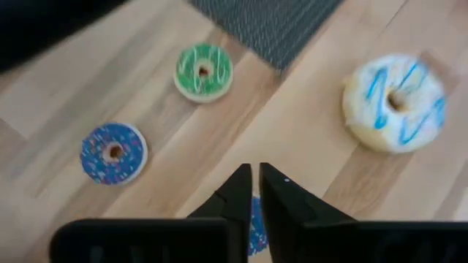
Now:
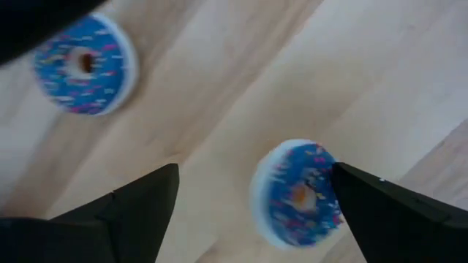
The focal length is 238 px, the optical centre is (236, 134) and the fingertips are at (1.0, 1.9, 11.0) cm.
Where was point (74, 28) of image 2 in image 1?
[113, 132]
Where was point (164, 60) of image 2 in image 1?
[162, 150]
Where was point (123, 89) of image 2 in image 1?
[138, 168]
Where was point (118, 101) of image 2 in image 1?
[133, 175]
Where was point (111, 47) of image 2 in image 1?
[136, 142]
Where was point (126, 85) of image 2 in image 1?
[140, 165]
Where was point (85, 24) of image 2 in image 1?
[119, 129]
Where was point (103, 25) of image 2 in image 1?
[131, 129]
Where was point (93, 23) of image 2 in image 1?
[125, 128]
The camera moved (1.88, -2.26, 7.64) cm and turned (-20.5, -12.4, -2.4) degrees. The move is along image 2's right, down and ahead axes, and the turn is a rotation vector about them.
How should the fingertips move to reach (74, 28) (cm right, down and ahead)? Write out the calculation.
In image 1: (113, 132)
Lens distortion: small
Corrected for the turn = (113, 132) rotated by (20.5, 12.4, 2.4) degrees = (169, 42)
Disparity in x = 169 - 74 = 95 px
Pixels from centre = 169 - 236 = -67 px
Depth = (focal length · move right - pixels from centre · move ahead) / disparity = (238 · 1.88 - (-67) · 7.64) / 95 = (447.44 - (-511.88)) / 95 = 959.32 / 95 = 10.1 cm
Right of the camera = (x - centre x) · depth / focal length = (74 - 236) · 10.1 / 238 = -6.9 cm
Down from the camera = (y - centre y) · depth / focal length = (28 - 134) · 10.1 / 238 = -4.5 cm
From the fingertips = (right, down, depth) - fingertips = (-6.9, -4.5, 10.1) - (1.0, 1.9, 11.0) = (-7.9, -6.4, -0.9) cm
Between the fingers? no
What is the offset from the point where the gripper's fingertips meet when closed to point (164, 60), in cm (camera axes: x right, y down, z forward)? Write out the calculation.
In image 1: (162, 150)
Lens distortion: small
Corrected for the turn = (162, 150) rotated by (20.5, 12.4, 2.4) degrees = (216, 62)
Disparity in x = 216 - 164 = 52 px
Pixels from centre = 216 - 236 = -20 px
Depth = (focal length · move right - pixels from centre · move ahead) / disparity = (238 · 1.88 - (-20) · 7.64) / 52 = (447.44 - (-152.8)) / 52 = 600.24 / 52 = 11.5 cm
Right of the camera = (x - centre x) · depth / focal length = (164 - 236) · 11.5 / 238 = -3.5 cm
Down from the camera = (y - centre y) · depth / focal length = (60 - 134) · 11.5 / 238 = -3.6 cm
From the fingertips = (right, down, depth) - fingertips = (-3.5, -3.6, 11.5) - (1.0, 1.9, 11.0) = (-4.5, -5.5, 0.5) cm
Between the fingers? no
